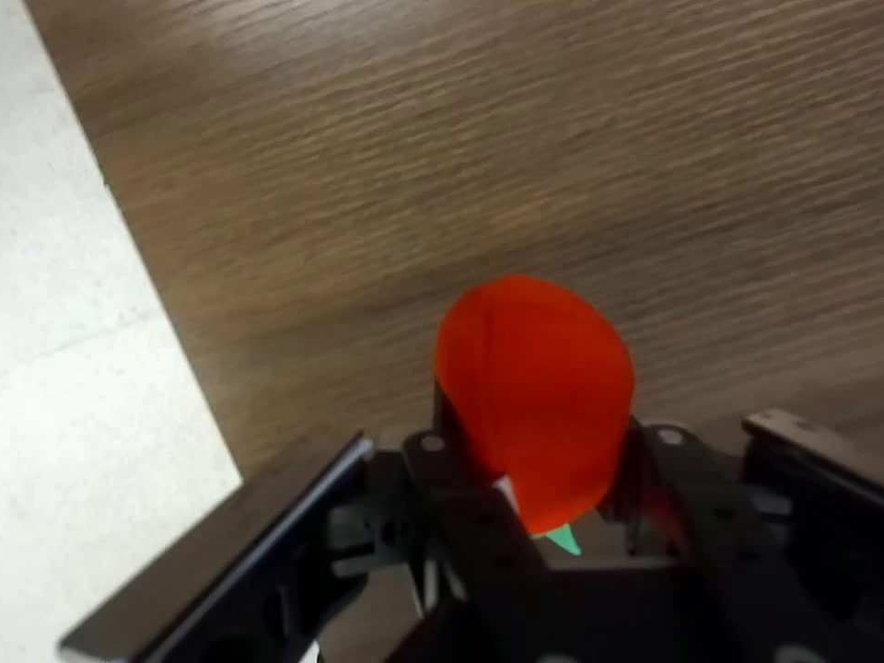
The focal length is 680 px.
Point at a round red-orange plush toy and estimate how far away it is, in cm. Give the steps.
Position in the image: (535, 378)
Opposite edges: (464, 430), (629, 358)
Apparent span = sqrt((629 - 464)^2 + (430 - 358)^2) = 180 px
Physical span ≈ 3.7 cm
Depth = focal length * physical span / apparent span = 680 * 3.7 / 180 = 14.0 cm
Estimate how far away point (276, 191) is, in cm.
20.5
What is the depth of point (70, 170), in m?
0.86
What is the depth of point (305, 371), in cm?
22.3
